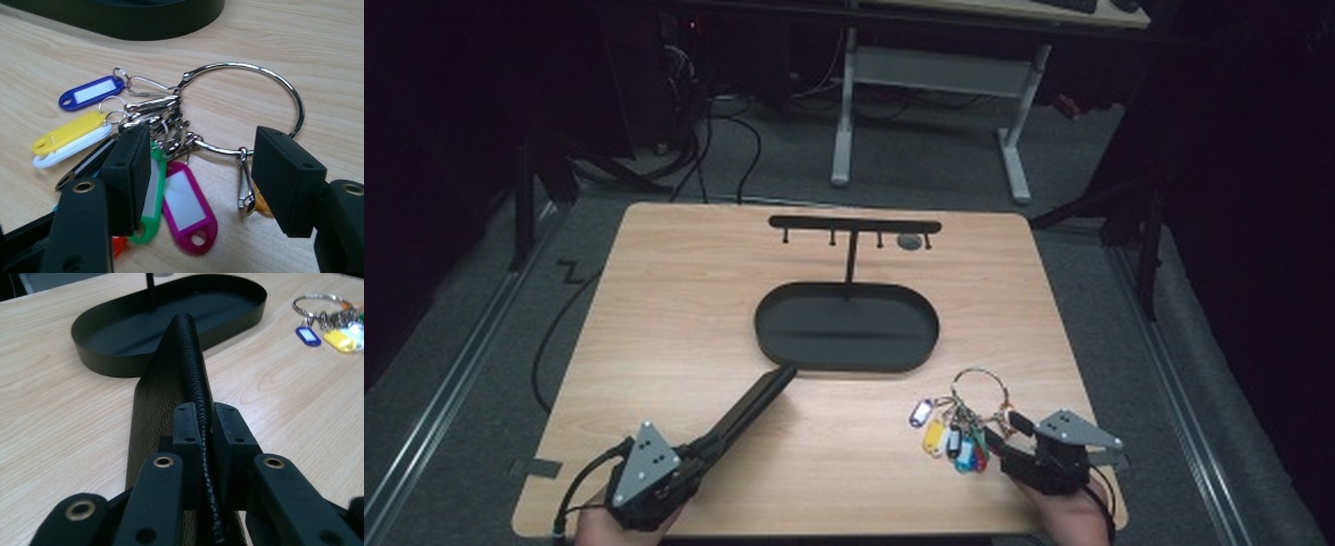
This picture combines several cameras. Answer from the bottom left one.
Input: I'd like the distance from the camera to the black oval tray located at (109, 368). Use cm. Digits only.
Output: 27.4
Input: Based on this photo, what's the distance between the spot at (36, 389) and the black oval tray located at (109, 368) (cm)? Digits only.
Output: 8.5
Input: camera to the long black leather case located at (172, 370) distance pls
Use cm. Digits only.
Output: 16.8
